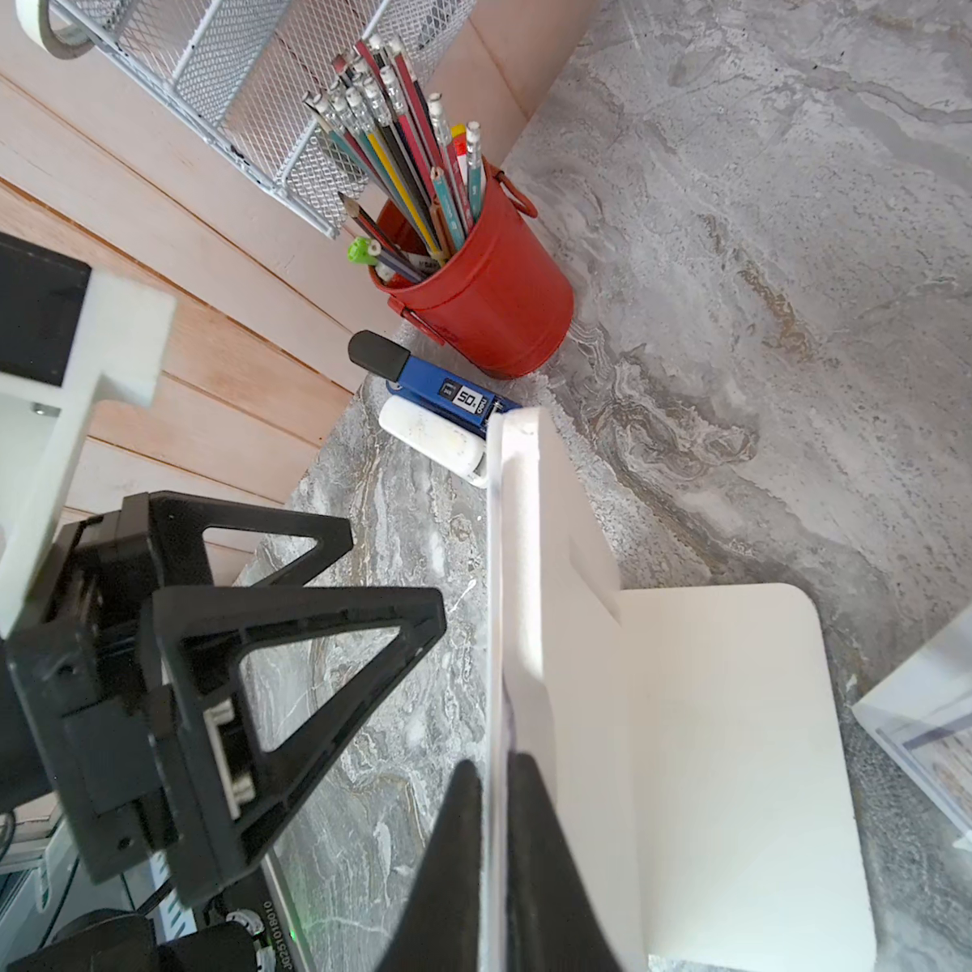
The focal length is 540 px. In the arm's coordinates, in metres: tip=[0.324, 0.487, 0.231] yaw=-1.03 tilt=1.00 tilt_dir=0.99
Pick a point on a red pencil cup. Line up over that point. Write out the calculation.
Red pencil cup: at (494, 305)
Spot straight below the gripper: (554, 788)
Offset right in the picture ≈ -0.101 m
Offset up in the picture ≈ 0.237 m
Picture right, in the arm's axes = (cos(yaw), sin(yaw)) = (cos(-1.03), sin(-1.03)) = (0.515, -0.857)
Picture up, in the arm's axes = (-sin(yaw), cos(yaw)) = (0.857, 0.515)
Move = offset right × picture right + offset up × picture up = -0.101 × (0.515, -0.857) + 0.237 × (0.857, 0.515) = (0.151, 0.209) m
Goal = tip + move = (0.324, 0.487) + (0.151, 0.209) = (0.475, 0.696) m
Distance to move = √(0.151² + 0.209²) = 0.258 m
Lined up to begin with (within 0.02 m)? 0.258 ≥ 0.02, so no
